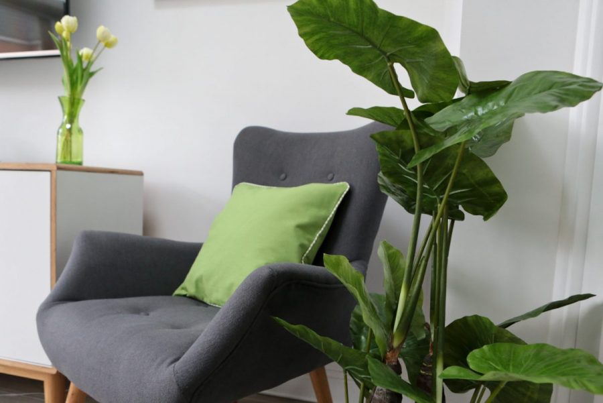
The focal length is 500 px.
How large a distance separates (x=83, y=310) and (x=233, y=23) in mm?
1248

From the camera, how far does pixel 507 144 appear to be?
1071 millimetres

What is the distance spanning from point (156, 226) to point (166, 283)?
24.2 inches

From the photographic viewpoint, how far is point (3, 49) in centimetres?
222

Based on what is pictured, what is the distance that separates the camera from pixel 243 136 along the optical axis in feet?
5.46

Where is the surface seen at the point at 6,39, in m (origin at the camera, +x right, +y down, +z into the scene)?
(-1.30, -0.71, 2.20)

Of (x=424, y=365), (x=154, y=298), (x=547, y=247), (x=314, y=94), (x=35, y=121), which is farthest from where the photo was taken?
(x=35, y=121)

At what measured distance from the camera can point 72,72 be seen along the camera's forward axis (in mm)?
1807

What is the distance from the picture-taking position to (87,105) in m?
2.17

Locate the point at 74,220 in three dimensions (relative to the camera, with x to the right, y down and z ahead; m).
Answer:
(-0.73, 0.06, 1.61)

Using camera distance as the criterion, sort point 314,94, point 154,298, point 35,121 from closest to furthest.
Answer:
point 154,298
point 314,94
point 35,121

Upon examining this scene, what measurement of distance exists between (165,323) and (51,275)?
2.05ft

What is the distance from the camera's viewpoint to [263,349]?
95 cm

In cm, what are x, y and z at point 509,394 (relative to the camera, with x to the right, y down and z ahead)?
(33, 30, 79)

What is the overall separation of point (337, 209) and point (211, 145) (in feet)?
2.54

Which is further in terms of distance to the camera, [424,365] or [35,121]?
[35,121]

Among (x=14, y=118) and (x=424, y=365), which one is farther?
(x=14, y=118)

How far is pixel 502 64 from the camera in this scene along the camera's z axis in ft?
3.50

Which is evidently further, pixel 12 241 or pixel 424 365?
pixel 12 241

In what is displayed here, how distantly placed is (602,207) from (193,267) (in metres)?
1.04

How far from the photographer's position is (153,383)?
88 centimetres

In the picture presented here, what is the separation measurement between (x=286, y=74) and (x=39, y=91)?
1.19 meters

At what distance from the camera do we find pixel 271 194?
1.46 metres
